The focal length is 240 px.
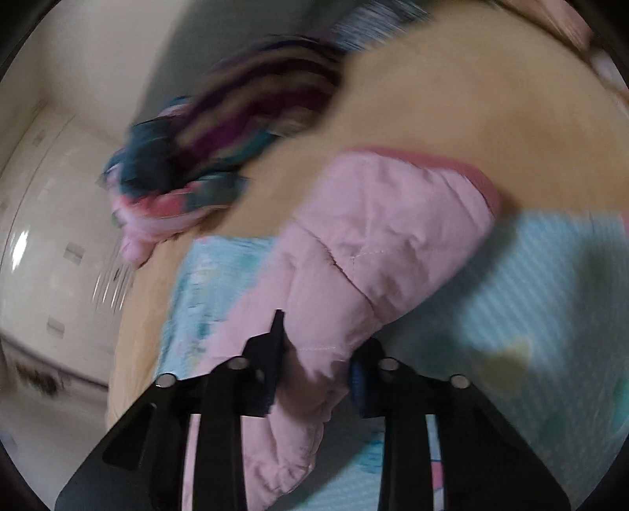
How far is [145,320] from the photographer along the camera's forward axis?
597 mm

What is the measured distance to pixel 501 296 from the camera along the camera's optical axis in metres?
0.091

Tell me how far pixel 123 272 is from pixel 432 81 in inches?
104.26

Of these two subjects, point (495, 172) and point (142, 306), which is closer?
point (495, 172)

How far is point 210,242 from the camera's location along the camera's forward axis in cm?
37.9

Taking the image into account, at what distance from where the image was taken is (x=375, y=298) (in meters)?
0.088

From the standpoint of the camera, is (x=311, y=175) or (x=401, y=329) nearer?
(x=401, y=329)

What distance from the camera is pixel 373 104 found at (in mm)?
242

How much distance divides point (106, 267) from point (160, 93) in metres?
1.786

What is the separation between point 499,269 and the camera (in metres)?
0.096

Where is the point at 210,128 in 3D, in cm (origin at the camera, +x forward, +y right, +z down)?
(35.0, -17.9, -22.6)

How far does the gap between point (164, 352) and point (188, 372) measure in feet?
0.446

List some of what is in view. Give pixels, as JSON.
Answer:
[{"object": "blue sheet", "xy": [530, 295]}]

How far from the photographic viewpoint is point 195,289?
0.341 m

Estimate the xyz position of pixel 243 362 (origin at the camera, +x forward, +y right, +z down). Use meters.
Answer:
(0.075, -0.024, 0.036)

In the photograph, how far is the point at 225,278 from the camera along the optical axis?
0.926 ft

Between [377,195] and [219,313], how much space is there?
0.749 ft
